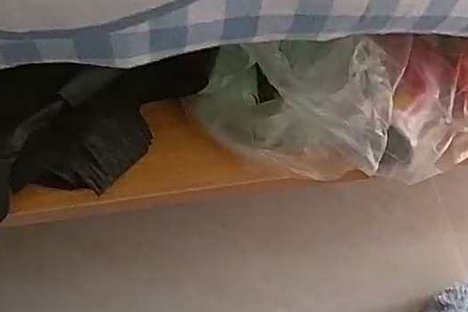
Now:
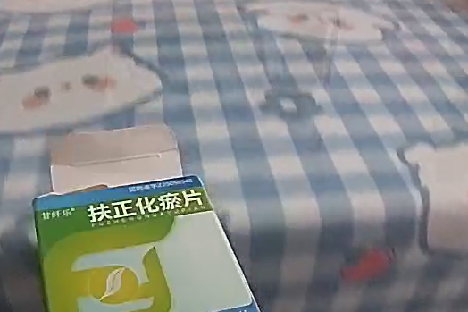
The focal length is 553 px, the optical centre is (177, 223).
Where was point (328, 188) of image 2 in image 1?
out of view
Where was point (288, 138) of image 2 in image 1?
out of view
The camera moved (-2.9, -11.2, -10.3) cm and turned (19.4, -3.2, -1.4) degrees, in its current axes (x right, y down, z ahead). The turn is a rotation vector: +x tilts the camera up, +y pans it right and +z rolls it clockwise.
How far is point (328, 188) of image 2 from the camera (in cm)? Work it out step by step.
Match in image 1: out of view, so can't triangulate
Estimated depth ≈ 23.1 cm
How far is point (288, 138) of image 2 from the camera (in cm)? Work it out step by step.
Match in image 1: out of view, so can't triangulate
Estimated depth ≈ 25.7 cm
